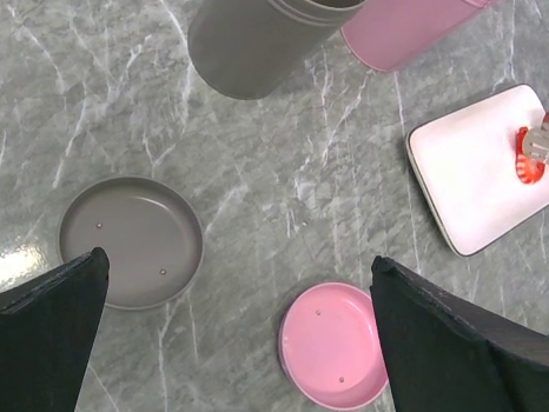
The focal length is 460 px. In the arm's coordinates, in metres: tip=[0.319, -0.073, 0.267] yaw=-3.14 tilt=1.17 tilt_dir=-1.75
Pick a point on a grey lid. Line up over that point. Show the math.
Grey lid: pixel (138, 219)
Going straight down, the gripper lands at: (128, 300)
Offset right in the picture ≈ 0.003 m
Offset up in the picture ≈ 0.068 m
Picture right, in the arm's axes = (cos(yaw), sin(yaw)) = (cos(-3.14), sin(-3.14)) = (-1.000, -0.002)
Picture up, in the arm's axes = (-sin(yaw), cos(yaw)) = (0.002, -1.000)
Move = offset right × picture right + offset up × picture up = 0.003 × (-1.000, -0.002) + 0.068 × (0.002, -1.000) = (-0.003, -0.068) m
New position = tip + move = (0.319, -0.073) + (-0.003, -0.068) = (0.316, -0.141) m
Distance to move = √((-0.003)² + (-0.068)²) = 0.068 m
Lined up already (within 0.02 m)? 0.068 ≥ 0.02, so no
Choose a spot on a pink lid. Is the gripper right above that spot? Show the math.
Pink lid: pixel (330, 349)
Going straight down, the gripper lands at: (128, 300)
Offset right in the picture ≈ 0.189 m
Offset up in the picture ≈ -0.037 m
Picture right, in the arm's axes = (cos(yaw), sin(yaw)) = (cos(-3.14), sin(-3.14)) = (-1.000, -0.002)
Picture up, in the arm's axes = (-sin(yaw), cos(yaw)) = (0.002, -1.000)
Move = offset right × picture right + offset up × picture up = 0.189 × (-1.000, -0.002) + (-0.037) × (0.002, -1.000) = (-0.189, 0.037) m
New position = tip + move = (0.319, -0.073) + (-0.189, 0.037) = (0.130, -0.036) m
Distance to move = √((-0.189)² + 0.037²) = 0.193 m
Lined up (within 0.02 m)? 0.193 ≥ 0.02, so no
